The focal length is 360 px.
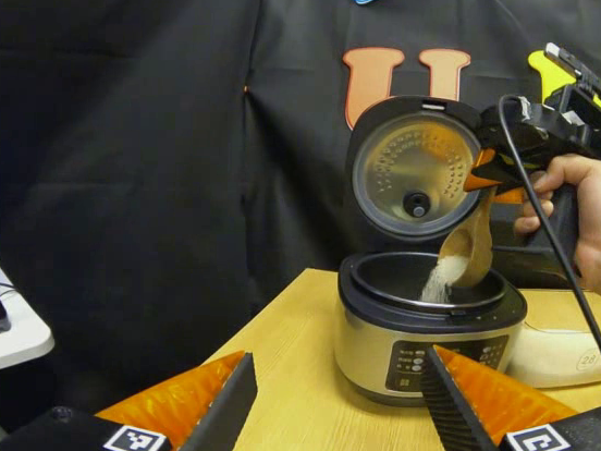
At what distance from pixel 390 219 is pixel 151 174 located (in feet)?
1.867

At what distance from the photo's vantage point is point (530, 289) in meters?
0.669

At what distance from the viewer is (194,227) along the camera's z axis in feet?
2.754

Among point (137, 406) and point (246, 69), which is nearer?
point (137, 406)

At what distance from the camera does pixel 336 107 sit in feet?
2.561

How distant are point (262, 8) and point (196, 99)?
1.264 feet

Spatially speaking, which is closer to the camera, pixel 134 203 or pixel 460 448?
pixel 460 448

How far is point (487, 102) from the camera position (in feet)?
2.073

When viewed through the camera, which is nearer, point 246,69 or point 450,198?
point 450,198

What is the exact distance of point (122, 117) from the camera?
678mm

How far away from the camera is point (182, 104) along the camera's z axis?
760 millimetres

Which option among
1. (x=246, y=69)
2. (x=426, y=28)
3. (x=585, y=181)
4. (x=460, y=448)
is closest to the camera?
(x=460, y=448)

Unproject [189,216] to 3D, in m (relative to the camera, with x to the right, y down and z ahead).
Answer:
(-0.275, -0.024, 0.827)

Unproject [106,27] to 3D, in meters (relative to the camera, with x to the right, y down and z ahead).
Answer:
(-0.472, -0.499, 0.577)

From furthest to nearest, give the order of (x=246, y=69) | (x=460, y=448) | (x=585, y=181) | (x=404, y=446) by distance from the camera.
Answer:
1. (x=246, y=69)
2. (x=404, y=446)
3. (x=585, y=181)
4. (x=460, y=448)

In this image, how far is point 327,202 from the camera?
2.720 ft

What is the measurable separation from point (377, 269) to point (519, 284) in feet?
1.676

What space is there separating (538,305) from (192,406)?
28.33 inches

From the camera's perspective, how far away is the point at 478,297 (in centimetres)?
30.5

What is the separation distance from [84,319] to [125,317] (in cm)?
11.2

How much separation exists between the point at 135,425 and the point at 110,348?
83.9 centimetres

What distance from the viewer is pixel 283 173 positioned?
0.873m

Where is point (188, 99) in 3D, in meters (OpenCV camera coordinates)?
(-0.283, -0.343, 0.766)
